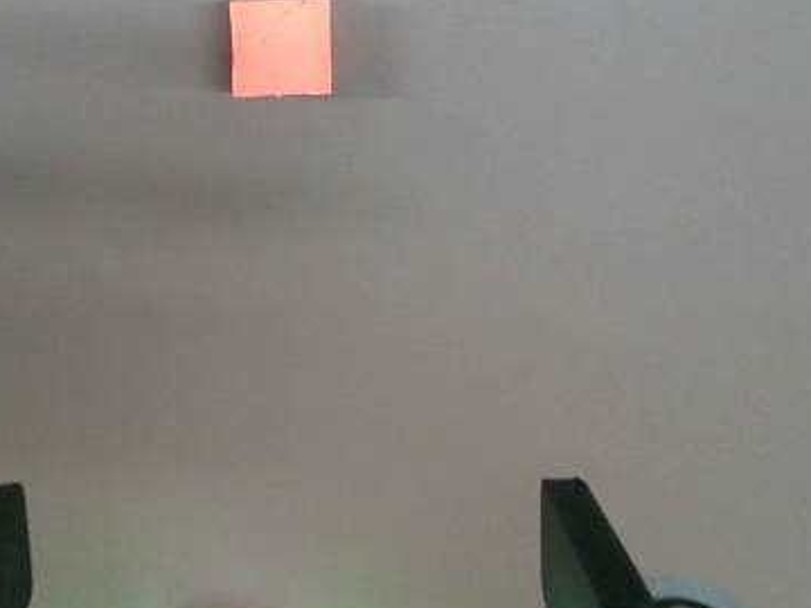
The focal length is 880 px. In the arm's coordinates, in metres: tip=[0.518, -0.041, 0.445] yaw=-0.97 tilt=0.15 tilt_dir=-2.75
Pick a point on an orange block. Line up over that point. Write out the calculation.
Orange block: pixel (282, 43)
Going straight down, the gripper lands at: (340, 93)
Error right in the image ≈ -0.034 m
Error up in the image ≈ 0.041 m
Image right, in the arm's axes = (cos(yaw), sin(yaw)) = (cos(-0.97), sin(-0.97)) = (0.565, -0.825)
Image up, in the arm's axes = (-sin(yaw), cos(yaw)) = (0.825, 0.565)
Move = error right · image right + error up · image up = -0.034 · (0.565, -0.825) + 0.041 · (0.825, 0.565) = (0.015, 0.051) m
Goal = tip + move = (0.518, -0.041) + (0.015, 0.051) = (0.533, 0.010) m
Distance to move = √(0.015² + 0.051²) = 0.053 m
Lined up before the move (within 0.02 m)? 0.053 ≥ 0.02, so no
